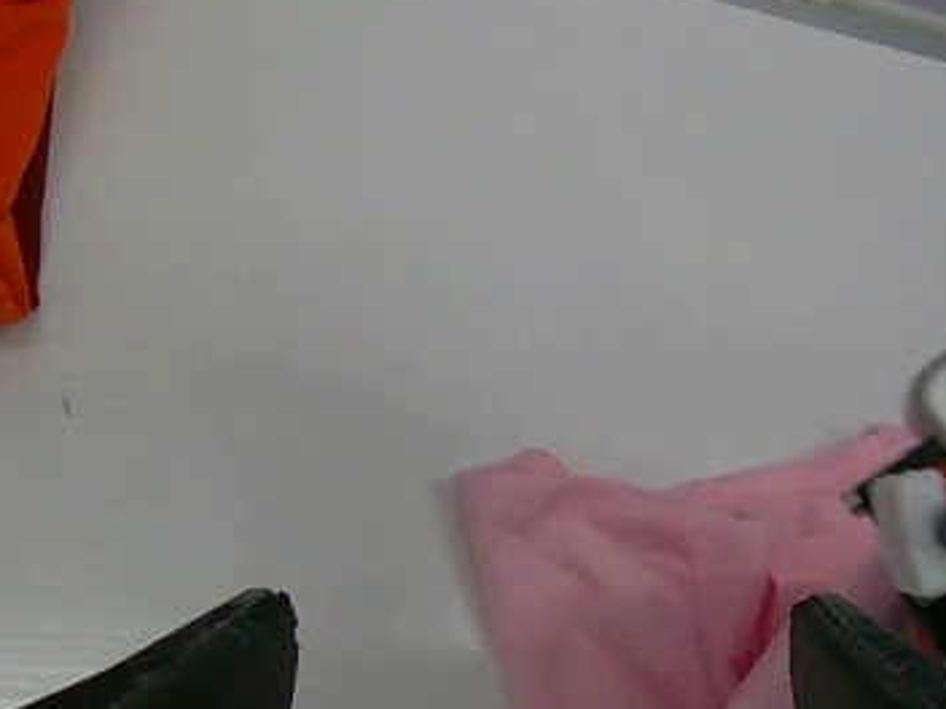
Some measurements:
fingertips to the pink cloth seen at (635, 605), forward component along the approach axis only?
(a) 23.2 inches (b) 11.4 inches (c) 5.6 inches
c

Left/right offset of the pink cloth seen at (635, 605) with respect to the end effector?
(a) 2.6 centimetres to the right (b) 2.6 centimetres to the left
a

